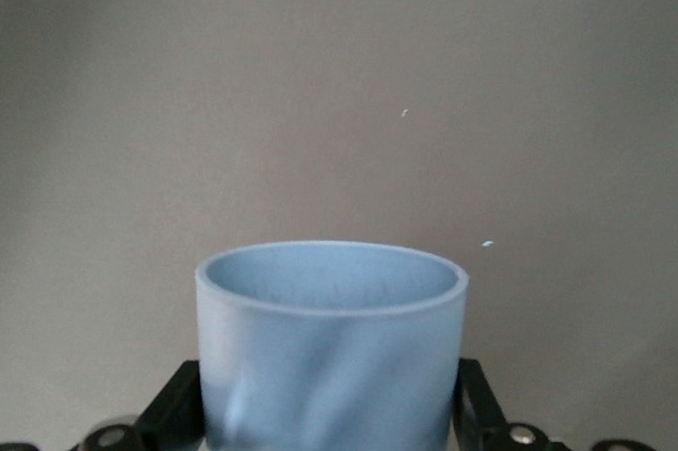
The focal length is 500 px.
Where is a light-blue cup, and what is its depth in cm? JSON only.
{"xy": [331, 338], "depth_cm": 11.6}
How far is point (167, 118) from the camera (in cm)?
49.6
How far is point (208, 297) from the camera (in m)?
0.122
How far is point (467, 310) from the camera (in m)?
0.534
